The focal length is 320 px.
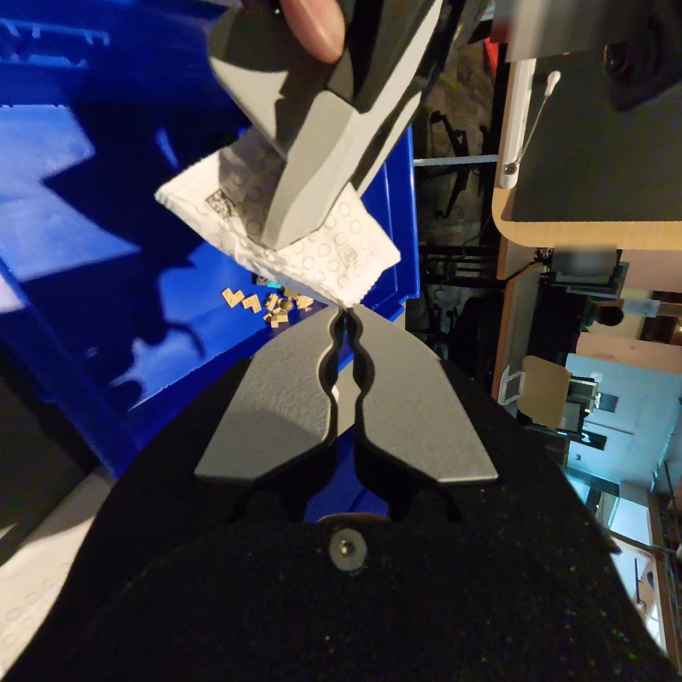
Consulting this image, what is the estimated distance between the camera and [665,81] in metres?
0.100

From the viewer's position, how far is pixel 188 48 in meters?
0.149

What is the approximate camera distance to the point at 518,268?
1643mm

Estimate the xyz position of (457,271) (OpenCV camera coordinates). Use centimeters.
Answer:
(92.0, -55.3, 243.5)

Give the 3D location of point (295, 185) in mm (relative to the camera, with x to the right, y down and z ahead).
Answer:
(-15, -52, 103)

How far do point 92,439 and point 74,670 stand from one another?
17.0cm

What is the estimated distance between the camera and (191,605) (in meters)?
0.045

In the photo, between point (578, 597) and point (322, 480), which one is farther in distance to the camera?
point (322, 480)

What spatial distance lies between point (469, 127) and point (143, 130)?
3049 mm

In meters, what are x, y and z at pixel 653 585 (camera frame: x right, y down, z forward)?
(4.918, 3.820, 4.974)

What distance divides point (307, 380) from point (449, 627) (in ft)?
0.189

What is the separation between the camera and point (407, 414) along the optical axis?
78 mm

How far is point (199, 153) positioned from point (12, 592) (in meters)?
0.292

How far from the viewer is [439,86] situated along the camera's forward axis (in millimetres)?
2011

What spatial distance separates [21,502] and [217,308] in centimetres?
16.9

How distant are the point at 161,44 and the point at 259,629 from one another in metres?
0.210

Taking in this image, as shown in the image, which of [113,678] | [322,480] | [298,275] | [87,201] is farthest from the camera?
[87,201]

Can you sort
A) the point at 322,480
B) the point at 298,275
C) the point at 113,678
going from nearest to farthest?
the point at 113,678
the point at 322,480
the point at 298,275

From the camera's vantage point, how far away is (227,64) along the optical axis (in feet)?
0.322

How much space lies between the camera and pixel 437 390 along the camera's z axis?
0.085 metres

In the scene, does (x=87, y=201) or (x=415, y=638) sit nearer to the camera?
(x=415, y=638)

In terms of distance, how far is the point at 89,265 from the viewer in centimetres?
19.8
